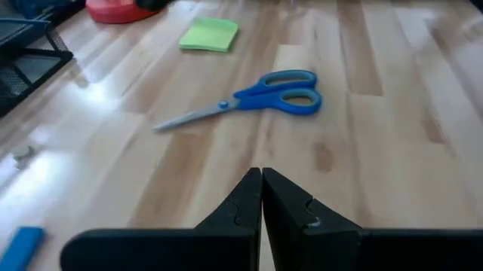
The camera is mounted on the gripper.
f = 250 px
### State the gripper-frame displacement from the fingertips to the small blue block located at (29,236).
1: left: 17.6 centimetres, down: 8.1 centimetres, forward: 5.3 centimetres
2: right: 17.6 centimetres, down: 8.1 centimetres, forward: 5.3 centimetres
3: left: 17.6 centimetres, up: 8.1 centimetres, forward: 5.3 centimetres
4: right: 17.6 centimetres, up: 8.1 centimetres, forward: 5.3 centimetres
1

